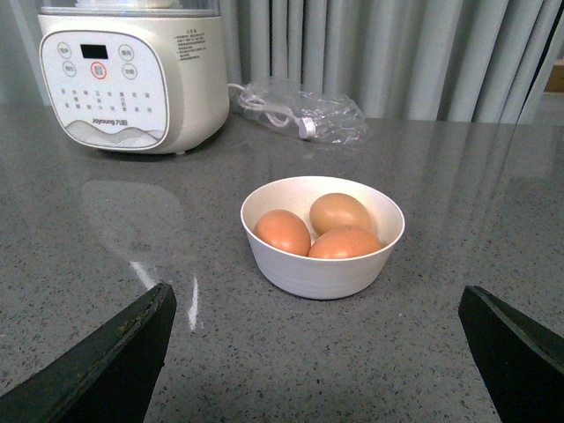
### How far do the arm's fingertips sit from the bowl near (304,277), in cm? Answer in JSON.
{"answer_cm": 12.8}

### How much farther forward along the gripper's axis is the egg near (278,228) than the fingertips, in cm? Answer in JSON.
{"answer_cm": 13.6}

### Where is the egg near (278,228) left-right relative to the gripper fingers, and how far, in cm? Answer in JSON. Positive means right.
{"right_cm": -1.1}

